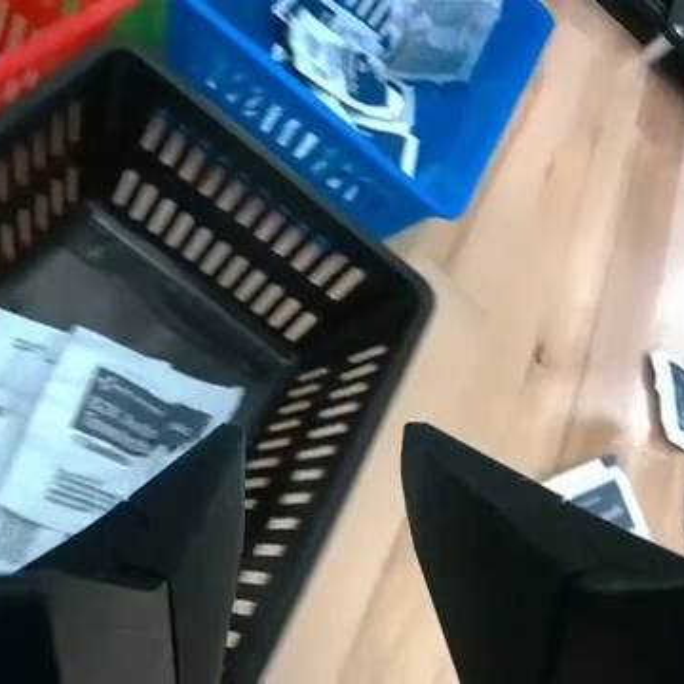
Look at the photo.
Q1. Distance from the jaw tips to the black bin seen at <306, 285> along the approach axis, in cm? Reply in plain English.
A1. Only counting the approach direction, the black bin seen at <306, 285> is forward of the fingertip plane by 8.4 cm.

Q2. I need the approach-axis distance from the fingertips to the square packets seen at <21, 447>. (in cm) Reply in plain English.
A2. Along where the gripper points, the separation between its tips and the square packets seen at <21, 447> is 3.2 cm.

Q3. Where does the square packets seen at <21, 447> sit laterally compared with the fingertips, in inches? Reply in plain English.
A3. I need to move sideways to line up with the square packets seen at <21, 447>, and the move is 2.7 in left.

